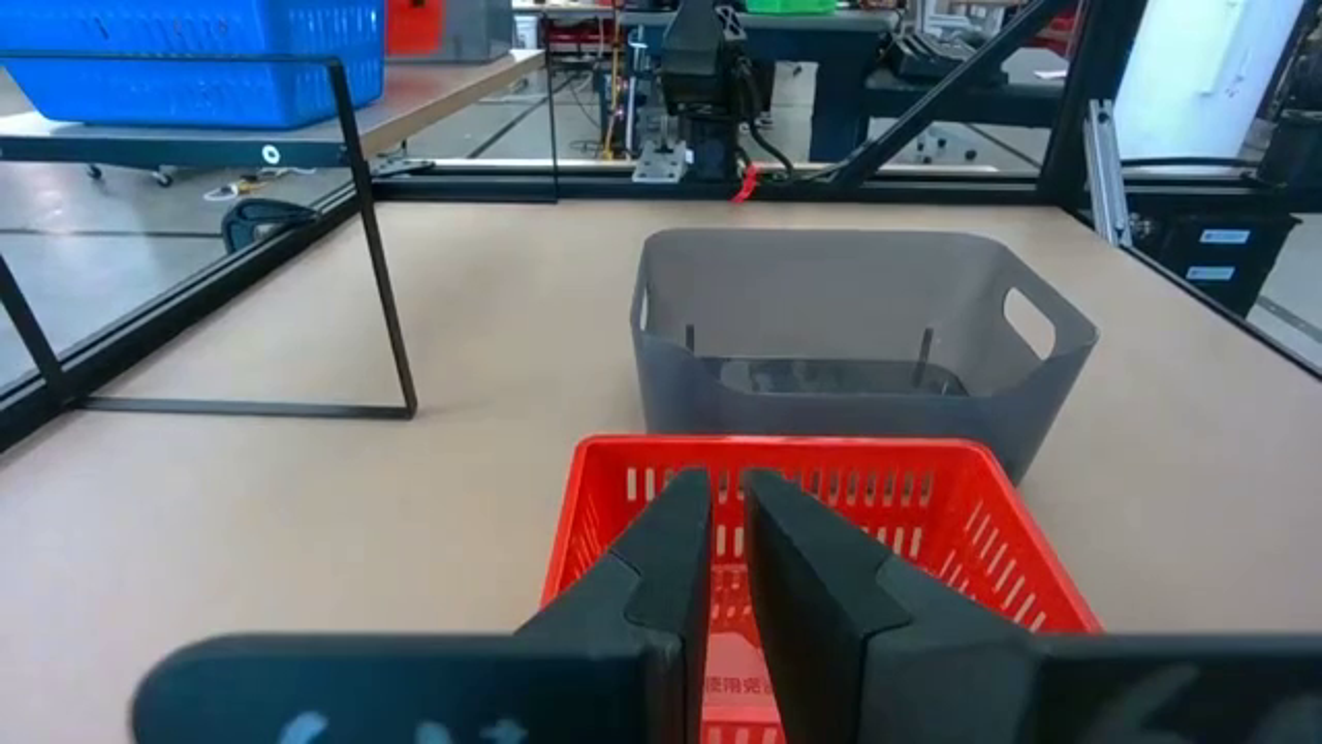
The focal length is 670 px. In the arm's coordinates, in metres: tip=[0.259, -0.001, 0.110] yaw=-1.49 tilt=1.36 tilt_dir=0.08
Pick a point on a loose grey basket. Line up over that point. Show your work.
Loose grey basket: pixel (858, 342)
Going straight down, the gripper lands: below the picture
Offset right in the picture ≈ 0.111 m
Offset up in the picture ≈ 0.285 m
Picture right, in the arm's axes = (cos(yaw), sin(yaw)) = (cos(-1.49), sin(-1.49)) = (0.081, -0.997)
Picture up, in the arm's axes = (-sin(yaw), cos(yaw)) = (0.997, 0.081)
Move = offset right × picture right + offset up × picture up = 0.111 × (0.081, -0.997) + 0.285 × (0.997, 0.081) = (0.293, -0.088) m
New position = tip + move = (0.259, -0.001) + (0.293, -0.088) = (0.552, -0.089) m
Distance to move = √(0.293² + (-0.088)²) = 0.306 m
Lined up before moving (within 0.02 m)? 0.306 ≥ 0.02, so no
